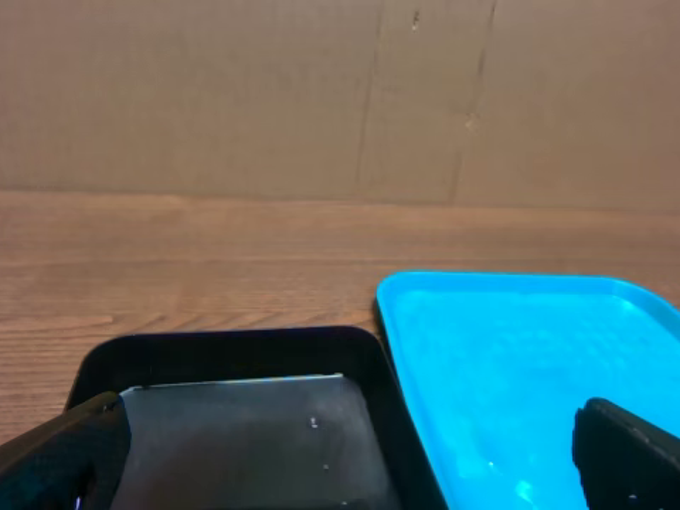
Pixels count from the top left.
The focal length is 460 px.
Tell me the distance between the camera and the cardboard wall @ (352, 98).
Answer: Somewhere near 22.7 in.
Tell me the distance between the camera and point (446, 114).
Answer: Somewhere near 24.0 in.
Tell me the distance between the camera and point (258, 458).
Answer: Somewhere near 10.8 in.
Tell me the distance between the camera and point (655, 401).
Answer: Somewhere near 13.8 in.
